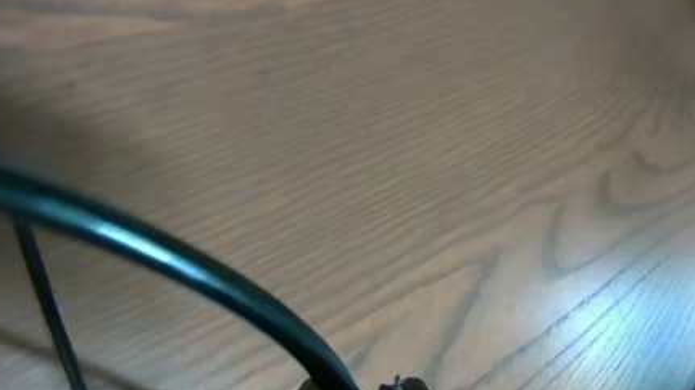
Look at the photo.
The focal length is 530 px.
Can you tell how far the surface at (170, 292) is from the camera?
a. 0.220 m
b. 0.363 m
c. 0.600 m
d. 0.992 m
a. 0.220 m
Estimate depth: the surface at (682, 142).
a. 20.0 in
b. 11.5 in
a. 20.0 in
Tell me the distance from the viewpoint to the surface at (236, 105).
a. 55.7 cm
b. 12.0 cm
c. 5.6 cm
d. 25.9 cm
d. 25.9 cm
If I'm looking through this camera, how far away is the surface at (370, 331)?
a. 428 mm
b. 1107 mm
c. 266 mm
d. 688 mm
c. 266 mm
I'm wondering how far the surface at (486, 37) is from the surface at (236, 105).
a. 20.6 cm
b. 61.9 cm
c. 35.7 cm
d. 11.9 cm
a. 20.6 cm
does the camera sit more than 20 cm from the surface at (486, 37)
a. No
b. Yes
b. Yes
